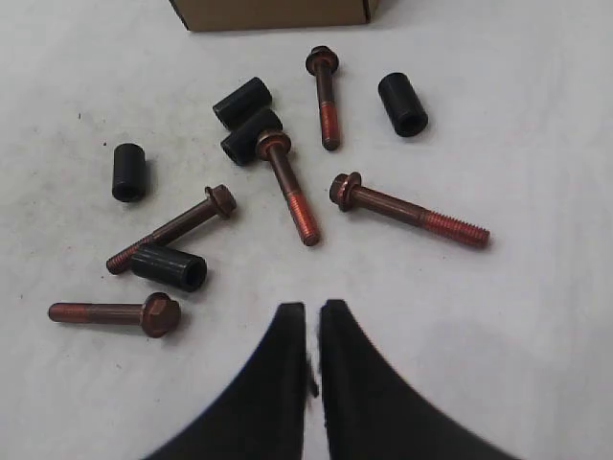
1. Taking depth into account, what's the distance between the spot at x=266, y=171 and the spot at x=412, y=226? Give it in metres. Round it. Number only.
0.09
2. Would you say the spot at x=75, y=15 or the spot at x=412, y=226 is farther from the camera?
spot at x=75, y=15
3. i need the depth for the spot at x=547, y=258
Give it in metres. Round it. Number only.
0.19
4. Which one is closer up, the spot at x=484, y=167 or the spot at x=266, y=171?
spot at x=484, y=167
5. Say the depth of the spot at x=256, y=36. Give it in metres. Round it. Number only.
0.33
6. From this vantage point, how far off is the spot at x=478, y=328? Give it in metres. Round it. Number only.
0.18
